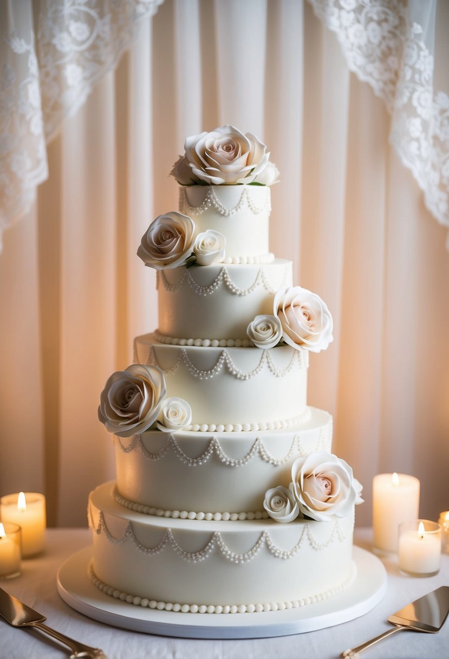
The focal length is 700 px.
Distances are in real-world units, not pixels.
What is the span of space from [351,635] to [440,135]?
1.68 metres

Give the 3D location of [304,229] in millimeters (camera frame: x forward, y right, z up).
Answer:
(2613, 297, 373)

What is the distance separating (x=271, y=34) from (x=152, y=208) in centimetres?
75

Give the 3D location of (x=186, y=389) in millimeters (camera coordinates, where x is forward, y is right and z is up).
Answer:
(1800, -99, -155)

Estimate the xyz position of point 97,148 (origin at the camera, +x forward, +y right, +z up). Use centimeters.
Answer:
(246, -45, 64)

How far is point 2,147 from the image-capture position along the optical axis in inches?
91.8

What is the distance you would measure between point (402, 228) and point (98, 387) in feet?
4.13

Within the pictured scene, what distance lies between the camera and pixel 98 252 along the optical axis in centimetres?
251

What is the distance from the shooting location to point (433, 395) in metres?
2.66

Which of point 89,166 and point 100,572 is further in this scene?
point 89,166

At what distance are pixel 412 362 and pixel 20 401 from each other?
146 cm

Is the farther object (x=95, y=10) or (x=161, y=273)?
(x=95, y=10)

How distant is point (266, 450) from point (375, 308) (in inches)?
40.5

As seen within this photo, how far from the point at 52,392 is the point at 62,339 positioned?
0.23 metres

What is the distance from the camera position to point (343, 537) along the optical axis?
186cm

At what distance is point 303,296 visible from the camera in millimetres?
1779

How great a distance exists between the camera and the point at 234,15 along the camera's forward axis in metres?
2.40

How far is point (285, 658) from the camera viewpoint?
62.0 inches

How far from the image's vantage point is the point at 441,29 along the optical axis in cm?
250

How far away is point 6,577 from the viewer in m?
1.99

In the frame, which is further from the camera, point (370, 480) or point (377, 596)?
point (370, 480)
